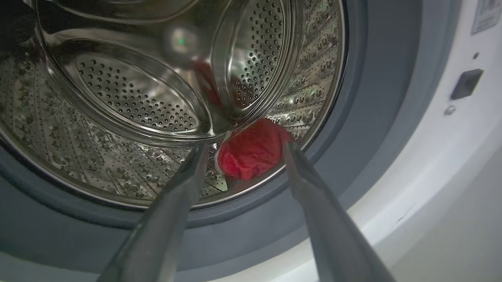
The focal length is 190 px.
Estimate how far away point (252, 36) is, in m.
0.452
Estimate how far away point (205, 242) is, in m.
0.209
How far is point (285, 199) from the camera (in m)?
0.229
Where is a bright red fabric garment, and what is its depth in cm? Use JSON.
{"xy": [255, 156], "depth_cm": 35.9}
